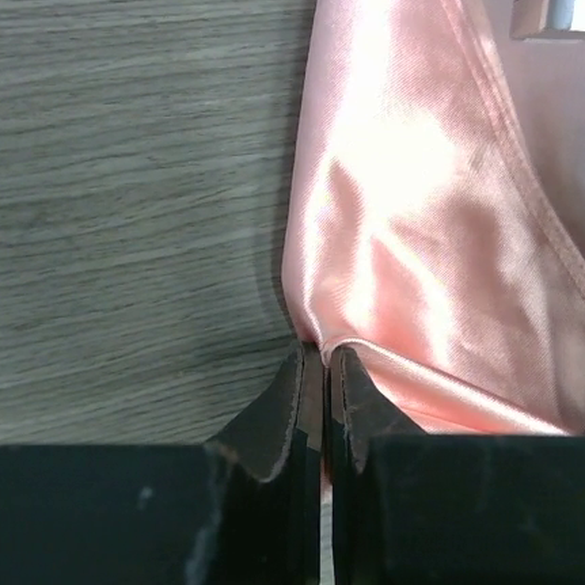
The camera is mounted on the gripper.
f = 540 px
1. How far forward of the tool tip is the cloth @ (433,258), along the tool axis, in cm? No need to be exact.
Approx. 3cm.
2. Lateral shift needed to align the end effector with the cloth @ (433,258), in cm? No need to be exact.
Right: 3cm.
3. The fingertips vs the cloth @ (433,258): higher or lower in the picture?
Lower.
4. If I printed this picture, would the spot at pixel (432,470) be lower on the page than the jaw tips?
Yes.
